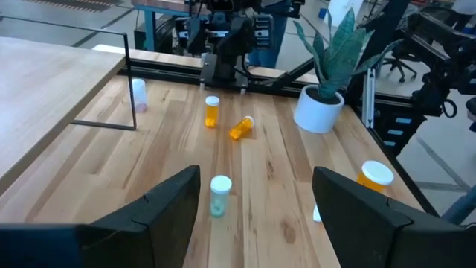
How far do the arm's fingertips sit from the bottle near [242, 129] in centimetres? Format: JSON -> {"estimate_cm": 39.0}
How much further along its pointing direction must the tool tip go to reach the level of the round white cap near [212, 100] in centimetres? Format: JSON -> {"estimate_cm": 37.8}
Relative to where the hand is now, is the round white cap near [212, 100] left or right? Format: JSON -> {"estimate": "left"}
